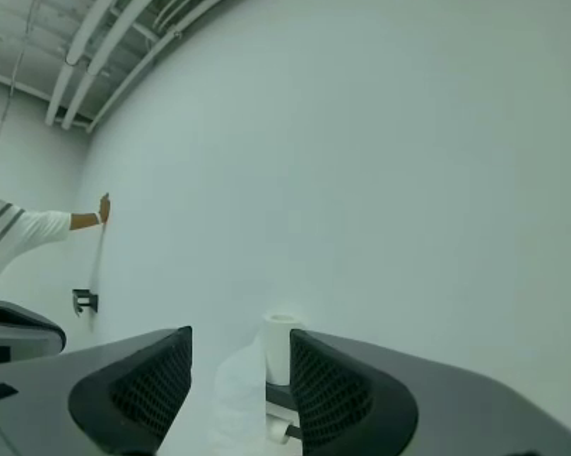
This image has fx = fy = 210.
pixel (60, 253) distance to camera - 124.2 centimeters
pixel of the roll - (281, 345)
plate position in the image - no plate visible
